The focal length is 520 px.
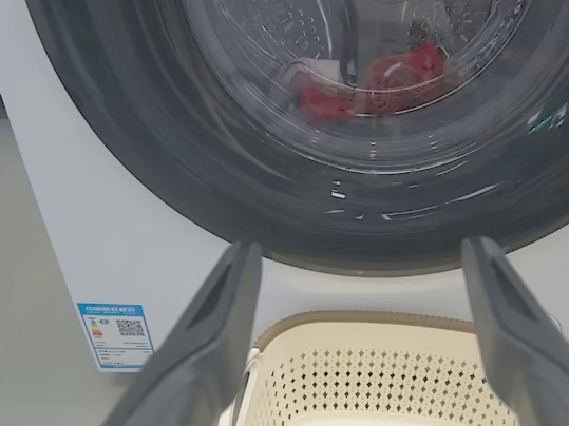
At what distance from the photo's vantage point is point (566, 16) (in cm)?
36.3

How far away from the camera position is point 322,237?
17.44 inches

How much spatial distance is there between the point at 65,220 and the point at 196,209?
14.2cm

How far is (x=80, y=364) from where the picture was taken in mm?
606

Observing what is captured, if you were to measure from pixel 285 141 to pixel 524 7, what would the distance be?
0.227 metres

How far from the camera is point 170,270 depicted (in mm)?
535

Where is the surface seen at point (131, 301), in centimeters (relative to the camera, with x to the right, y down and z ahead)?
(-15.8, 9.2, 56.7)

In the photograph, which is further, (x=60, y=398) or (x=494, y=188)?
(x=60, y=398)

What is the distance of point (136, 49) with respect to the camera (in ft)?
1.292

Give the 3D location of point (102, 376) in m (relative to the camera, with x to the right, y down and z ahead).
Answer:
(-0.197, 0.181, 0.598)

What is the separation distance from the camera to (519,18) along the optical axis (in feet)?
1.314

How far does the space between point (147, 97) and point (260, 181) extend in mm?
109

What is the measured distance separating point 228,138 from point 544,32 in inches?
10.62

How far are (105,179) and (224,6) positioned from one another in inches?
7.28

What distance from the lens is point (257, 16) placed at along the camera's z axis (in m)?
0.427

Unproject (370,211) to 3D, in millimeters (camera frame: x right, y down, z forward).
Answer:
(74, -1, 436)

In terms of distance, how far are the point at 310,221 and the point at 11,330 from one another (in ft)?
1.329

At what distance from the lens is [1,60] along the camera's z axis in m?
0.409

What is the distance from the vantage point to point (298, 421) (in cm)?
57.3
